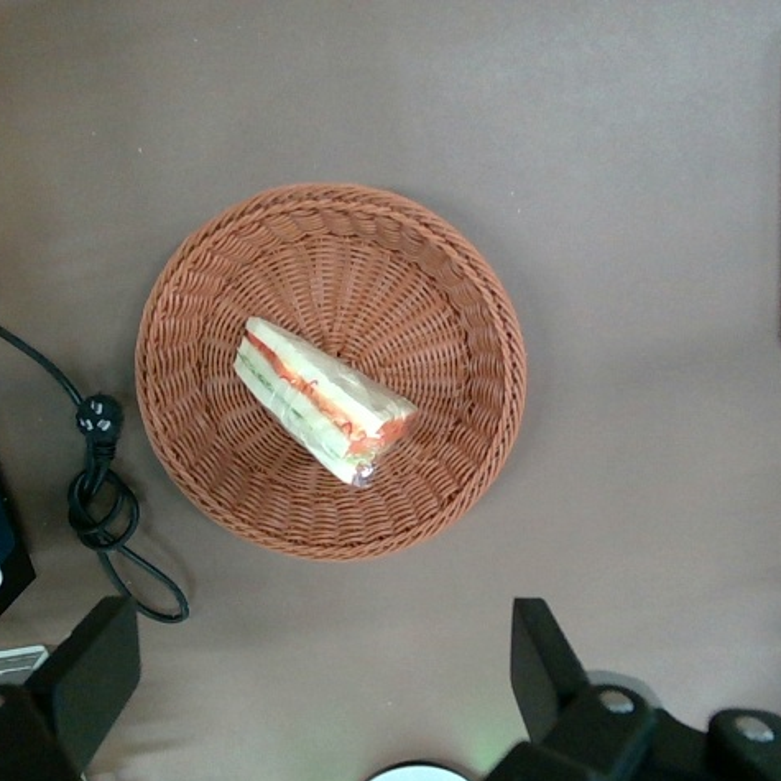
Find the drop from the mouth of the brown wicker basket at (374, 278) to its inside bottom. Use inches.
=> around 1.7 inches
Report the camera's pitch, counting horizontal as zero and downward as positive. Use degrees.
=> around 73°
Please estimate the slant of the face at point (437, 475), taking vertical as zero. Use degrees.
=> around 38°
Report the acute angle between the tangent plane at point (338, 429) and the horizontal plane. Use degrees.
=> around 39°
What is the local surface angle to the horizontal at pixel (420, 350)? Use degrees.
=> around 0°
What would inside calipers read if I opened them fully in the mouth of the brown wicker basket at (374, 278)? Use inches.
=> around 10.8 inches
